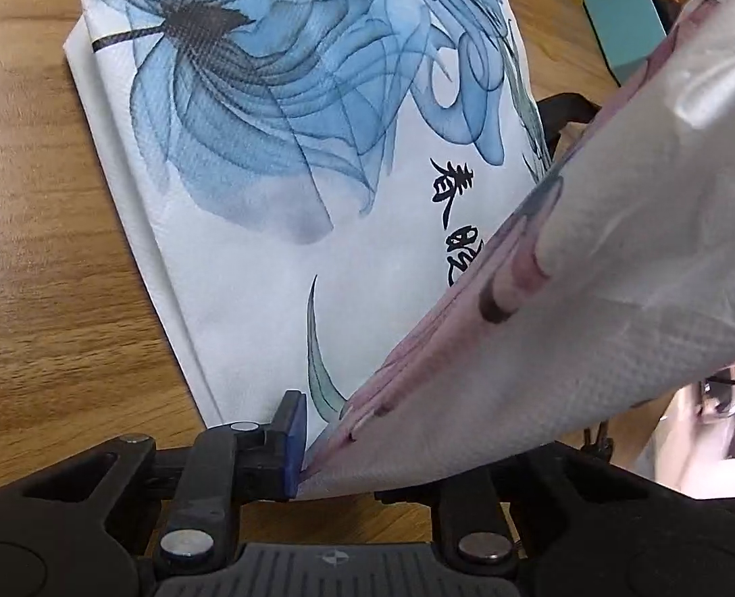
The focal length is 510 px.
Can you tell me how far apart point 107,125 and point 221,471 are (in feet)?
0.312

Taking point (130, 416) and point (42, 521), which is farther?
point (130, 416)

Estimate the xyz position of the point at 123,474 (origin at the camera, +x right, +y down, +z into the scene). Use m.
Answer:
(-0.042, 0.031, 0.076)

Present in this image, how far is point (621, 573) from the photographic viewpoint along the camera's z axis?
5.3 cm

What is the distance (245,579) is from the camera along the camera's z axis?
0.055 metres

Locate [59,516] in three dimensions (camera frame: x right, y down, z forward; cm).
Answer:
(-4.3, 3.2, 5.7)

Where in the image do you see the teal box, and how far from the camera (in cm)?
(622, 11), 41.9 cm

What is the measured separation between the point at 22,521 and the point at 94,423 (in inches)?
2.61

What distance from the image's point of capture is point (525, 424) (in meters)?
0.069

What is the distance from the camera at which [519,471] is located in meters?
0.086

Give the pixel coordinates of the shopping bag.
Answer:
(298, 122)

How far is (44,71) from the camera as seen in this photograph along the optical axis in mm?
109

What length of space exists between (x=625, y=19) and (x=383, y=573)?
556 millimetres

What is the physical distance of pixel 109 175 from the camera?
0.119 metres

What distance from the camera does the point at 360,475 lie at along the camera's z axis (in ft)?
0.313

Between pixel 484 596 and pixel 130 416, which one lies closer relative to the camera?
pixel 484 596

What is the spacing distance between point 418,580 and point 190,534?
3.2 cm

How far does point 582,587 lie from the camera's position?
0.051m
